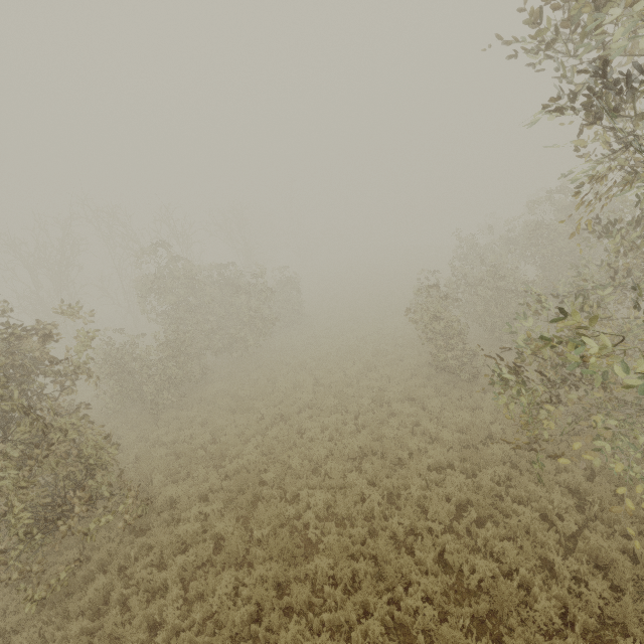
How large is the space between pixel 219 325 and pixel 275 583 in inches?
582

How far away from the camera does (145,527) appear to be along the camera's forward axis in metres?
9.48

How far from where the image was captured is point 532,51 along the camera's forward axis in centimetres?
491

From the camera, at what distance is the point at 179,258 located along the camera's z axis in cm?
1852

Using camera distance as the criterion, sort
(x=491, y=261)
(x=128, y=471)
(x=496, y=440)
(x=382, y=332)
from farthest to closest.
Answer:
(x=382, y=332) → (x=491, y=261) → (x=128, y=471) → (x=496, y=440)

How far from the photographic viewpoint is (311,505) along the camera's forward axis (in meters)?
8.96

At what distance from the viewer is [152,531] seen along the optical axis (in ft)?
30.1

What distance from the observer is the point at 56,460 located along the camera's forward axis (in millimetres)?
7098

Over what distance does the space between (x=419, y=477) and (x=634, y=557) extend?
472cm

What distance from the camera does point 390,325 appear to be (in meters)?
22.3

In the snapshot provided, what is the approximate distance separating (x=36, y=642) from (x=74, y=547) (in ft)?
6.10

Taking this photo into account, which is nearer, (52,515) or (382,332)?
(52,515)

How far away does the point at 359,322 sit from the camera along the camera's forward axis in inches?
917

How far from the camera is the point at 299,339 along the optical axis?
74.1 ft

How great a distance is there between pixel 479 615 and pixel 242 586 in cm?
513

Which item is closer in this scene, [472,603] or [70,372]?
[472,603]

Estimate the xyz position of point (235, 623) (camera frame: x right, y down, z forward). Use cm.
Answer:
(-174, 609, 650)

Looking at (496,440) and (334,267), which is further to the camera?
(334,267)

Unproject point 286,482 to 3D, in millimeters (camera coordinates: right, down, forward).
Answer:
(-1099, 4938, 9906)

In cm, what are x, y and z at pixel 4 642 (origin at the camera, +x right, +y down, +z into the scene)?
(-697, 703, 707)

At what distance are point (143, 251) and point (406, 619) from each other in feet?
59.0

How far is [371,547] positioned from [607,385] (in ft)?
22.0

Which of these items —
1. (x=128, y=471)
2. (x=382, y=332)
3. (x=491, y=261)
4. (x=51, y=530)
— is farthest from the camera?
(x=382, y=332)
